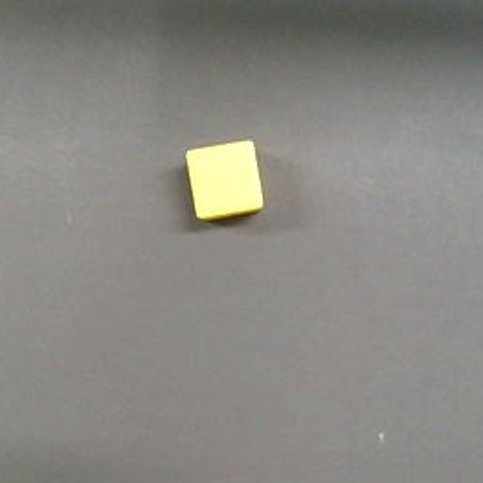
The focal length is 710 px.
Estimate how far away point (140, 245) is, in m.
0.58
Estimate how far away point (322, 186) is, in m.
0.56
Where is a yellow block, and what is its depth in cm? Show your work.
Location: (224, 171)
Endpoints: (219, 146), (231, 215)
Size in pixels = sqrt((231 - 219)**2 + (215 - 146)**2) = 70 px
True size ~ 5.1 cm
Depth = focal length * true size / size in pixels = 710 * 5.1 / 70 = 51.7 cm
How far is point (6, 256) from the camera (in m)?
0.58
